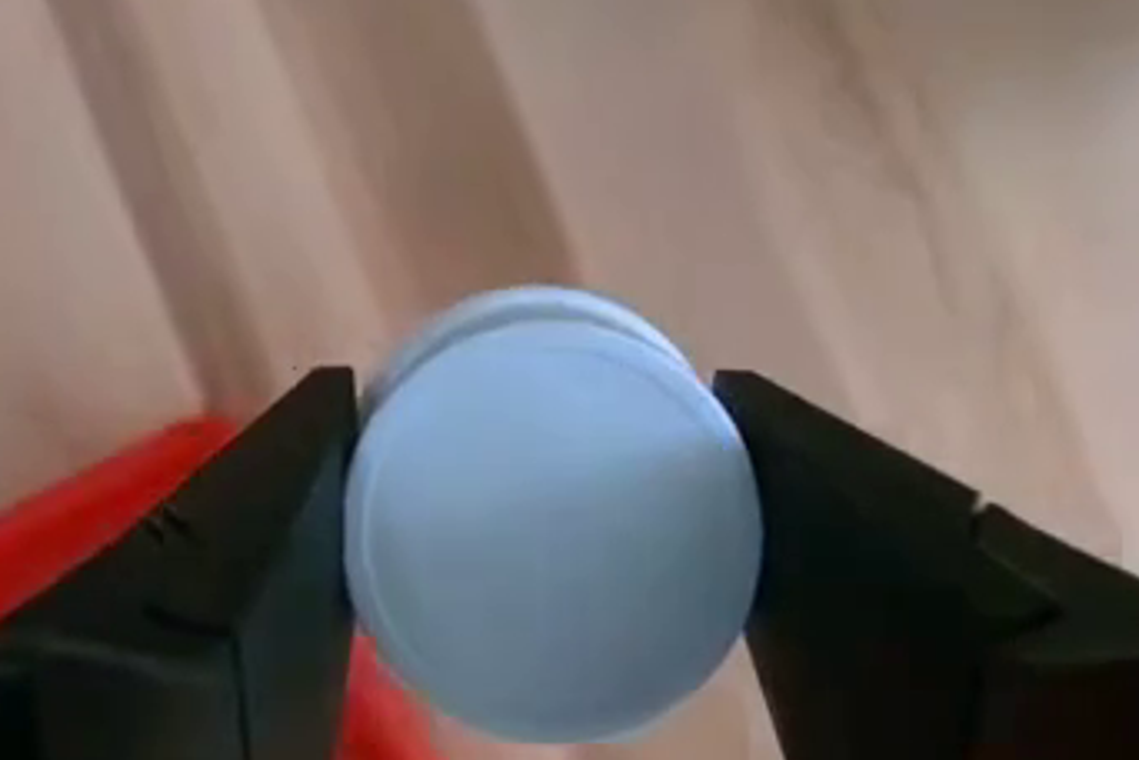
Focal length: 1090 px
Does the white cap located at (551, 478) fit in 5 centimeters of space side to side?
yes
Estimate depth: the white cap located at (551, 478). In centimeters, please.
approximately 8.9 centimeters
